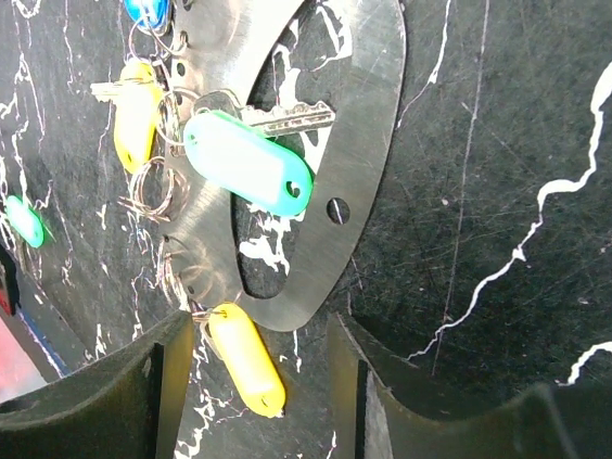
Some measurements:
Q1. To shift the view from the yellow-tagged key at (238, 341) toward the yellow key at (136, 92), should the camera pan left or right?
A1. left

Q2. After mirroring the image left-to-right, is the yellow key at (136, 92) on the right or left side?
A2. right

